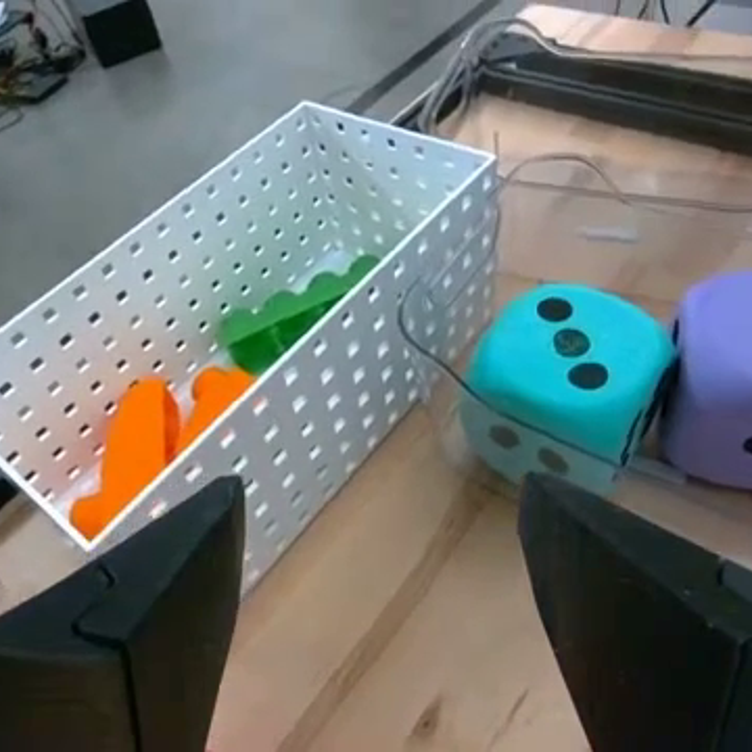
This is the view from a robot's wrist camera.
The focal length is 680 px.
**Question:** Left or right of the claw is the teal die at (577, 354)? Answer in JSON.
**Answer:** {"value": "right"}

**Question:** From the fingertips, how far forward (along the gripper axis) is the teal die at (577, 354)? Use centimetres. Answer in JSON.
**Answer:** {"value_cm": 20.4}

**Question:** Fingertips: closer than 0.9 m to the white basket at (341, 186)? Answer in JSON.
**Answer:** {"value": true}

